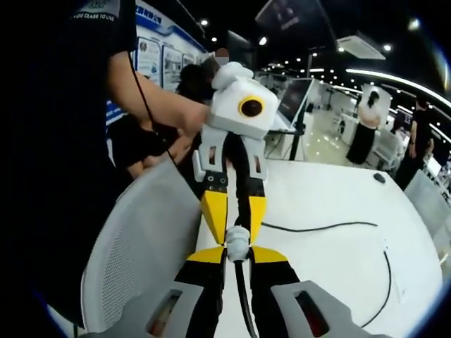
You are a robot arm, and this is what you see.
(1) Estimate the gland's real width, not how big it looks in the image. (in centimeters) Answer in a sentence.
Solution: It's about 2.0 centimeters across.
